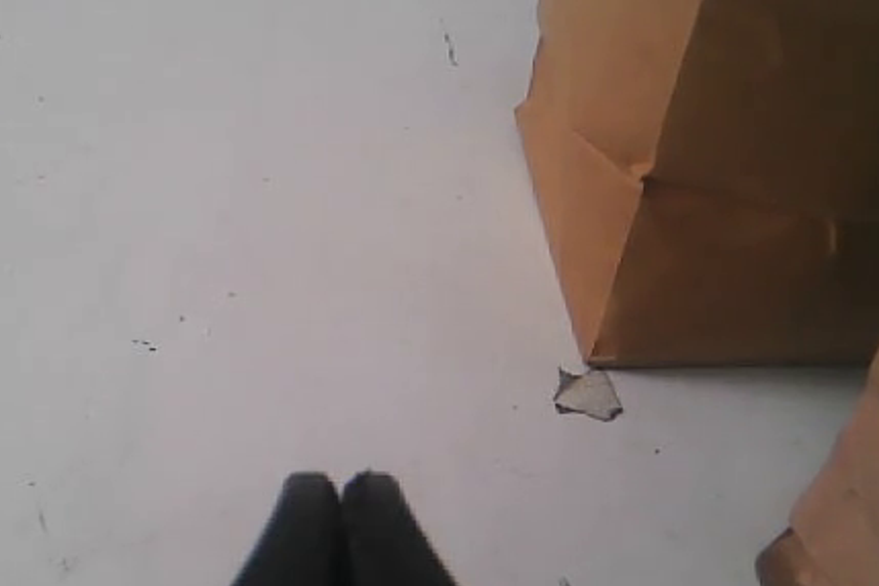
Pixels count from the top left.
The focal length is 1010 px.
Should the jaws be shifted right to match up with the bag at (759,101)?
Yes.

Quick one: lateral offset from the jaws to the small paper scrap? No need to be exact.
Right by 8 centimeters.

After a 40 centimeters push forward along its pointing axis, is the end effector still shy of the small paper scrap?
No.

